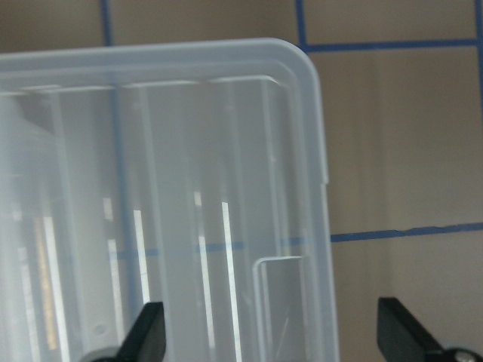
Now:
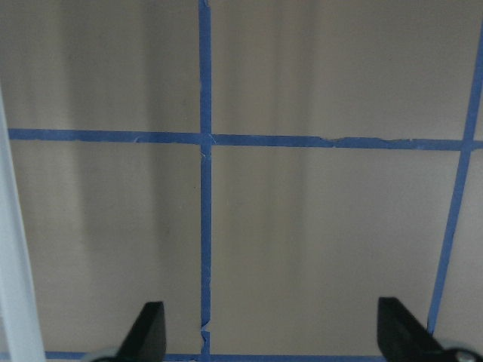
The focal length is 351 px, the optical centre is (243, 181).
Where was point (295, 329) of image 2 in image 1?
out of view
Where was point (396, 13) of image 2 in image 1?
[432, 146]
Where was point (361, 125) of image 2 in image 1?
[422, 219]
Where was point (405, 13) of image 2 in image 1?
[438, 145]
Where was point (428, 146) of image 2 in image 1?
[468, 228]
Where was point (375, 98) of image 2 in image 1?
[428, 200]
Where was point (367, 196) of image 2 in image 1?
[434, 268]
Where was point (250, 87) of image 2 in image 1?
[345, 201]
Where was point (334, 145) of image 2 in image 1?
[406, 234]
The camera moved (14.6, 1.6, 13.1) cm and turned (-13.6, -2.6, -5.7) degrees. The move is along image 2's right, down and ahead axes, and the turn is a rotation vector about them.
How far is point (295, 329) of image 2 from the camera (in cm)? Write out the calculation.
In image 1: out of view, so can't triangulate
Depth by eye ≈ 37.5 cm
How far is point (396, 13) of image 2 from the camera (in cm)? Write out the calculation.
In image 1: (432, 146)
Lens distortion: small
With the camera's turn undone = (432, 146) rotated by (13.6, 2.6, 5.7) degrees = (470, 78)
Shift in x = 470 − 396 = 74 px
Pixels from centre = 470 − 243 = 227 px
Depth = (focal length × move right − pixels from centre × move ahead) / shift = (351 × 14.6 − 227 × 13.1) / 74 = (5124.6 − 2973.7) / 74 = 2150.9 / 74 = 29.1 cm
